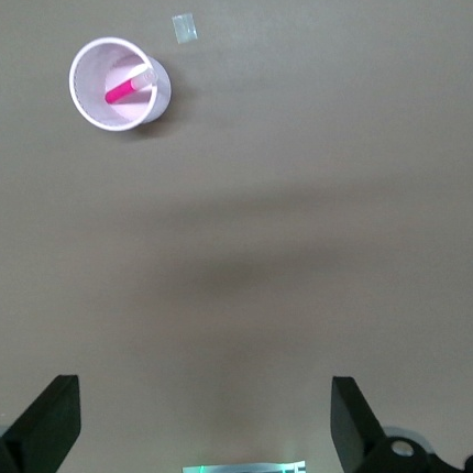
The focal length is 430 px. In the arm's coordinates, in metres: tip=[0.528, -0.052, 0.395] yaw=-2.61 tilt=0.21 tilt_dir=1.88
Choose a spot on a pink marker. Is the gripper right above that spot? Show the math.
Pink marker: pixel (146, 78)
Going straight down, the gripper lands at: (240, 180)
Offset right in the picture ≈ -0.088 m
Offset up in the picture ≈ 0.123 m
Picture right, in the arm's axes = (cos(yaw), sin(yaw)) = (cos(-2.61), sin(-2.61)) = (-0.862, -0.507)
Picture up, in the arm's axes = (-sin(yaw), cos(yaw)) = (0.507, -0.862)
Move = offset right × picture right + offset up × picture up = -0.088 × (-0.862, -0.507) + 0.123 × (0.507, -0.862) = (0.138, -0.061) m
Goal = tip + move = (0.528, -0.052) + (0.138, -0.061) = (0.666, -0.113) m
Distance to move = √(0.138² + (-0.061)²) = 0.151 m
Lined up (within 0.02 m)? 0.151 ≥ 0.02, so no
